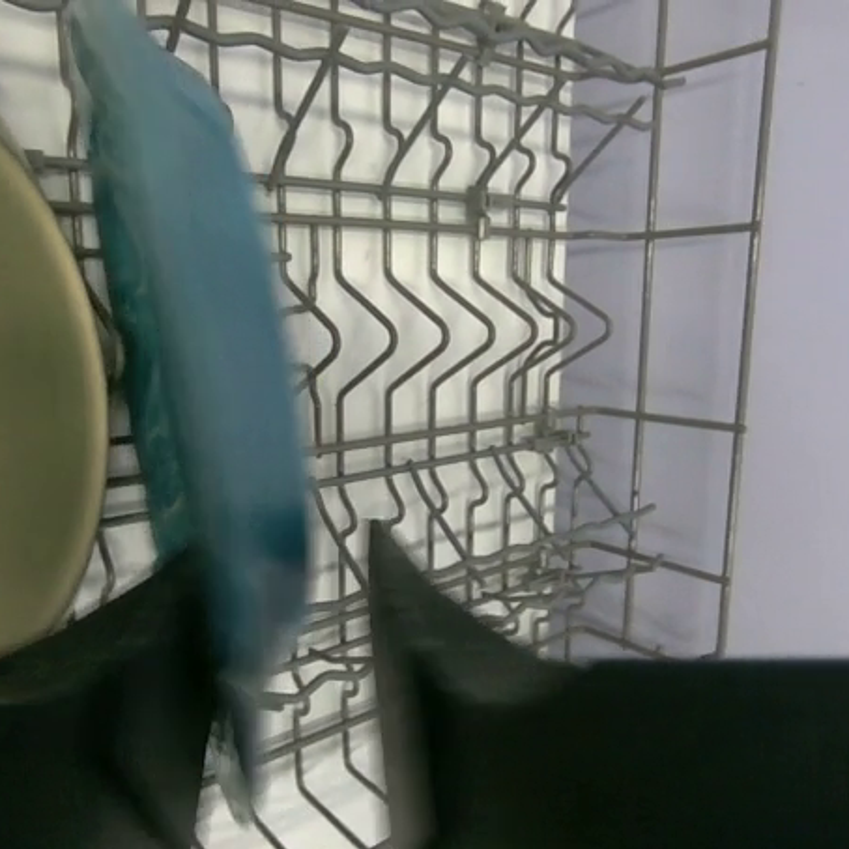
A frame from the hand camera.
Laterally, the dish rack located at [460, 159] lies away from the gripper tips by 0.071 m to the right.
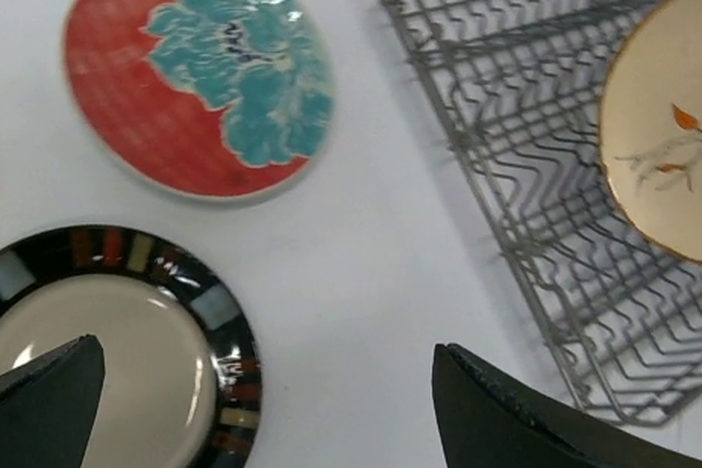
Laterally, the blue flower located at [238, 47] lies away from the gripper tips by 0.041 m to the left.
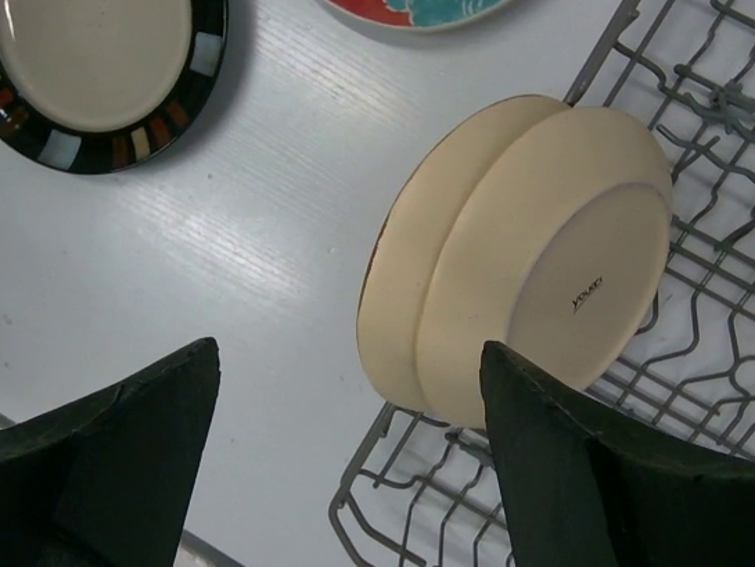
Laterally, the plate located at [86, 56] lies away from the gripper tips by 0.205 m to the left.
